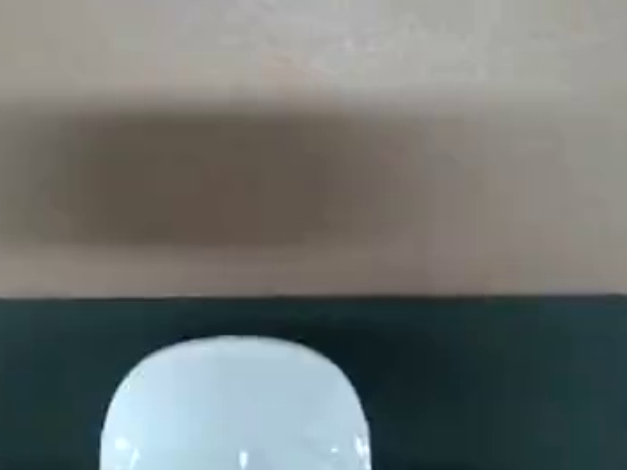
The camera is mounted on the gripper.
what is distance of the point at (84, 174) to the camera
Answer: About 0.154 meters.
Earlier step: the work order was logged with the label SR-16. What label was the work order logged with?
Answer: SR-16
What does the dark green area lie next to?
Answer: The dark green area lies next to a pale beige surface, with a straight edge between them.
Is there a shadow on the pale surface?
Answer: Yes, a soft dark shadow falls across it.
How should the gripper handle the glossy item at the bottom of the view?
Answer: Close on it slowly and grip it gently but firmly, because its smooth surface could slip.
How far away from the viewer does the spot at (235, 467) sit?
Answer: 0.125 meters, roughly.
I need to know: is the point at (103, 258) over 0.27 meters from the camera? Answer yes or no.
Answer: No
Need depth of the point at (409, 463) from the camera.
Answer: It's about 0.167 meters away.
